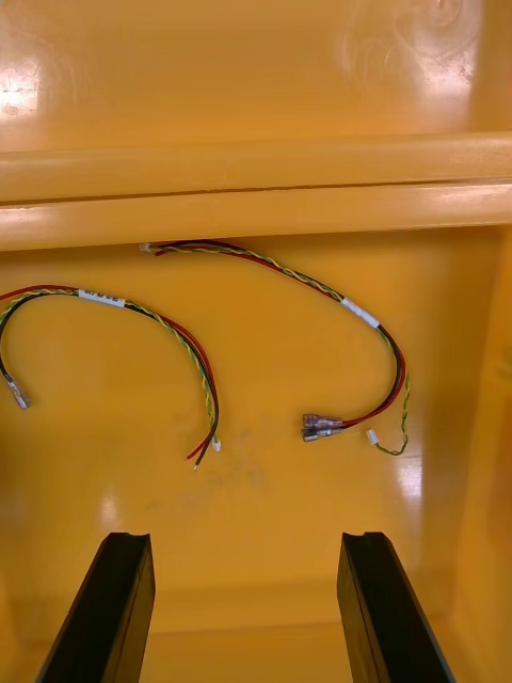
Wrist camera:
Query: What's the distance from my viewpoint to pixel (412, 269)? Reply in plain English.
Result: About 8.6 in from the camera.
Query: dist pixel (383, 458) to pixel (260, 253)? Reply in plain English.
Result: I'd say 5.6 in.
Query: So how far away from us is pixel (383, 458) in this picture? Reply in plain English.
Result: Roughly 9.9 in from the viewpoint.
